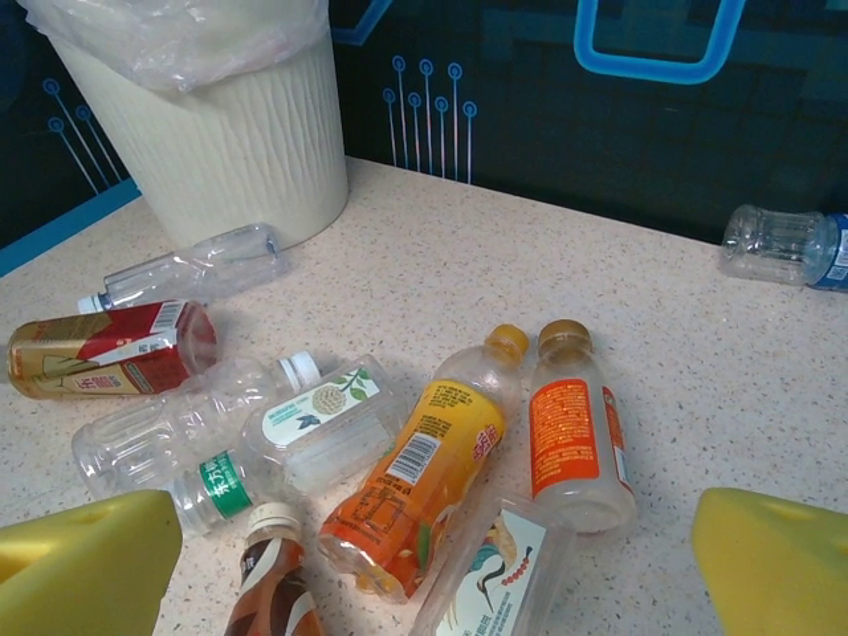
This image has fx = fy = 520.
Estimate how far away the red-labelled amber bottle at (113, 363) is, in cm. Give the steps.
Physical size ~ 6.7 cm
Opposite edges: (105, 311), (118, 395)
Apparent size = sqrt((118 - 105)**2 + (395 - 311)**2) = 85 px
Distance = focal length * physical size / apparent size = 520 * 6.7 / 85 = 41.0 cm
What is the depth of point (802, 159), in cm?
45.0
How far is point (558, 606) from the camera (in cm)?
29.5
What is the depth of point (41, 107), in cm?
61.3
